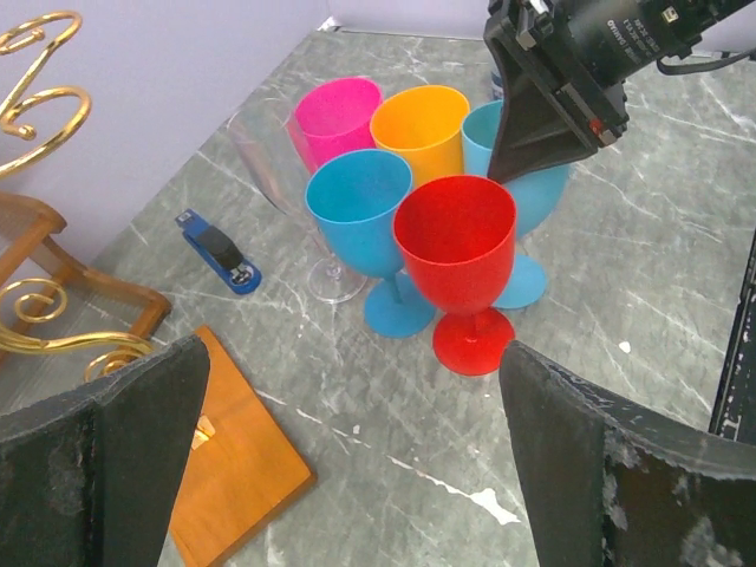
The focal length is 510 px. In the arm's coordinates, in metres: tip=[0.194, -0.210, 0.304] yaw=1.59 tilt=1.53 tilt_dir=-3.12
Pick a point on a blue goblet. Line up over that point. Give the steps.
Blue goblet: at (358, 189)
Going straight down, the gripper lands at: (457, 540)
Offset right in the image ≈ -0.046 m
Offset up in the image ≈ 0.249 m
Image right, in the arm's axes = (cos(yaw), sin(yaw)) = (cos(1.59), sin(1.59)) = (-0.019, 1.000)
Image up, in the arm's axes = (-sin(yaw), cos(yaw)) = (-1.000, -0.019)
Move = offset right × image right + offset up × image up = -0.046 × (-0.019, 1.000) + 0.249 × (-1.000, -0.019) = (-0.248, -0.051) m
Target = tip + move = (0.194, -0.210) + (-0.248, -0.051) = (-0.054, -0.261) m
Distance to move = √((-0.248)² + (-0.051)²) = 0.253 m
Lined up to begin with (within 0.02 m)? 0.253 ≥ 0.02, so no
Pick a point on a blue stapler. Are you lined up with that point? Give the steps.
Blue stapler: at (209, 241)
Going straight down, the gripper lands at: (457, 540)
Offset right in the image ≈ -0.234 m
Offset up in the image ≈ 0.295 m
Image right, in the arm's axes = (cos(yaw), sin(yaw)) = (cos(1.59), sin(1.59)) = (-0.019, 1.000)
Image up, in the arm's axes = (-sin(yaw), cos(yaw)) = (-1.000, -0.019)
Move = offset right × image right + offset up × image up = -0.234 × (-0.019, 1.000) + 0.295 × (-1.000, -0.019) = (-0.291, -0.240) m
Target = tip + move = (0.194, -0.210) + (-0.291, -0.240) = (-0.097, -0.450) m
Distance to move = √((-0.291)² + (-0.240)²) = 0.377 m
Lined up (within 0.02 m)? 0.377 ≥ 0.02, so no
